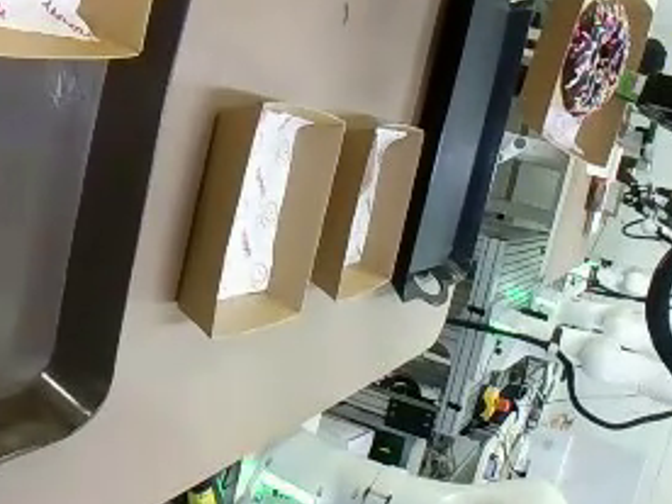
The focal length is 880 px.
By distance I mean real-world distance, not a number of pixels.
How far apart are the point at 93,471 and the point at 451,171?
0.612m

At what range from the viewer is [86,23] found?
0.360 meters

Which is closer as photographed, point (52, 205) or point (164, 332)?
point (52, 205)

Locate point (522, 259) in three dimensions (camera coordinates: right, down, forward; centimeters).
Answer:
(63.0, 2.3, 294.3)

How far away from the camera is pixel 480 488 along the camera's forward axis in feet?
3.583

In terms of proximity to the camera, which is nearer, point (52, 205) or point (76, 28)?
point (76, 28)

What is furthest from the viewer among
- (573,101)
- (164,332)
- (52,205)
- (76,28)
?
(573,101)

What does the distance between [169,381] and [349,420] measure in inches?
90.02

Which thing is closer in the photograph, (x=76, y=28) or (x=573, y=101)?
(x=76, y=28)

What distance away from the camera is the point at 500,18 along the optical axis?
100.4cm

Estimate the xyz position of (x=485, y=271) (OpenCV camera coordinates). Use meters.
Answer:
(0.456, 0.058, 2.662)

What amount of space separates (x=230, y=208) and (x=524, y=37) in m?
0.702

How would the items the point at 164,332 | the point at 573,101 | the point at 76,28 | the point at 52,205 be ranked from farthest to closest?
the point at 573,101
the point at 164,332
the point at 52,205
the point at 76,28

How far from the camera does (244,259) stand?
59.5cm

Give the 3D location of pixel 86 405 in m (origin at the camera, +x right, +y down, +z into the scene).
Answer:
(-0.124, 0.075, 0.421)

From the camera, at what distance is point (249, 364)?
25.32 inches

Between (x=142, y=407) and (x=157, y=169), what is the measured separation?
0.485 feet

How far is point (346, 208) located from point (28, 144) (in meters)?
0.348

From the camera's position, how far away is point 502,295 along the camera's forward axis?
2.788 m

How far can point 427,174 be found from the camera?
2.869 ft

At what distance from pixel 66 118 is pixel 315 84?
0.262 m

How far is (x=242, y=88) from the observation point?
0.525m

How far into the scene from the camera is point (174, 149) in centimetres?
47.8
